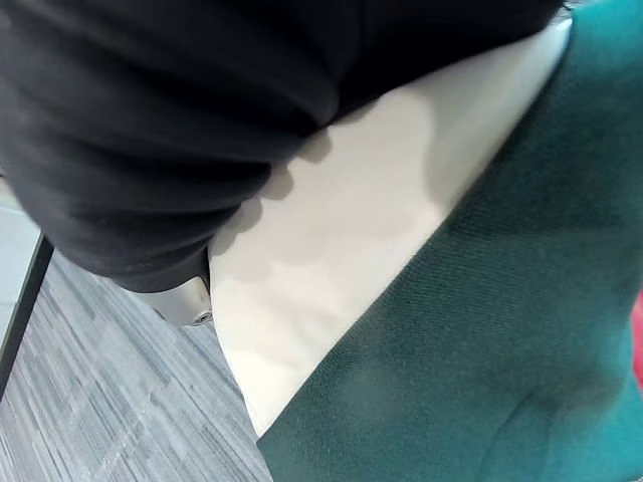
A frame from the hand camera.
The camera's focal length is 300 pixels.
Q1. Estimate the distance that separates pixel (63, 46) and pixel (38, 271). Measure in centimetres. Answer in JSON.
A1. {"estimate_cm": 154.2}

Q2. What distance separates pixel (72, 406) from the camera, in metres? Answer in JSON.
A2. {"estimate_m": 0.982}

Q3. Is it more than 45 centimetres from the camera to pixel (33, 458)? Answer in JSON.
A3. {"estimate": true}

